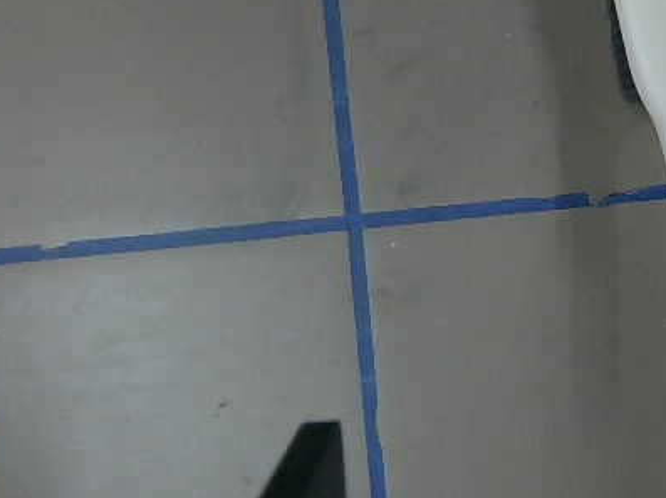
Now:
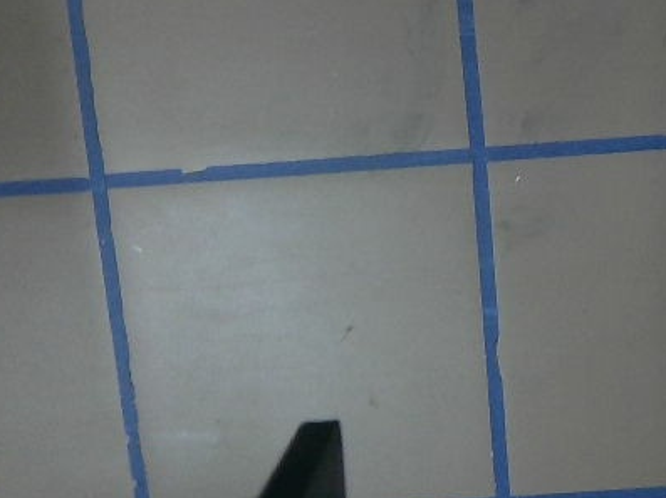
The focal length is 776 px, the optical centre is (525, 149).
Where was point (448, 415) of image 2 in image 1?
hidden
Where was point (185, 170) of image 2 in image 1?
[45, 246]
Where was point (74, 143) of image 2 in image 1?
out of view
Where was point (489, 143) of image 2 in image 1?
[364, 210]
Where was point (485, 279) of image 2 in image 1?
[363, 346]
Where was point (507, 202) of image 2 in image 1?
[384, 268]
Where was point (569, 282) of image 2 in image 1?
[447, 345]
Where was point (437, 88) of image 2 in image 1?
[310, 156]
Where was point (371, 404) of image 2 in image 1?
[246, 482]
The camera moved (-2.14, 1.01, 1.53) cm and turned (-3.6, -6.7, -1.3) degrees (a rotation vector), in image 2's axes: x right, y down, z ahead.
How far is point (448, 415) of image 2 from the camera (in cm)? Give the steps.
Match in image 1: hidden, so can't triangulate
Estimated depth ≈ 51.5 cm
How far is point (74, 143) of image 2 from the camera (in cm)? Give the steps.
Match in image 1: out of view, so can't triangulate
Estimated depth ≈ 49.1 cm
